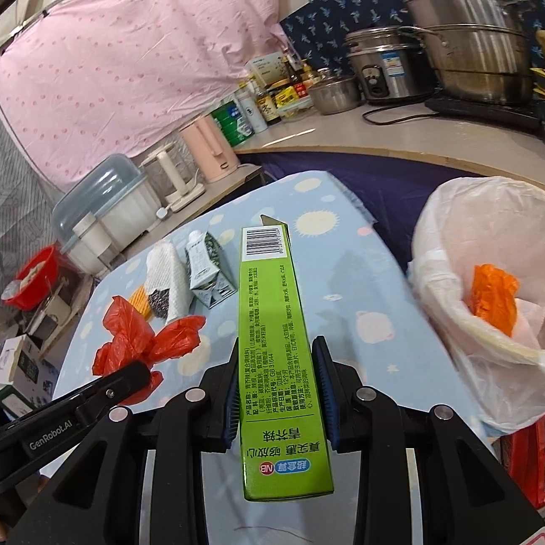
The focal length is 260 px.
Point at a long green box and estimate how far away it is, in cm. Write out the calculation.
Location: (275, 336)
Edge pixels: (238, 363), (311, 353)
Size in the image = √((311 - 238)² + (363 - 353)²) = 74 px
Real size ≈ 2.8 cm
Depth = focal length × real size / size in the image = 260 × 2.8 / 74 = 9.8 cm
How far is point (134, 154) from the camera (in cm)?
82.3
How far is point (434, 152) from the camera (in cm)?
32.2
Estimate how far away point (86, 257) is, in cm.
67.9
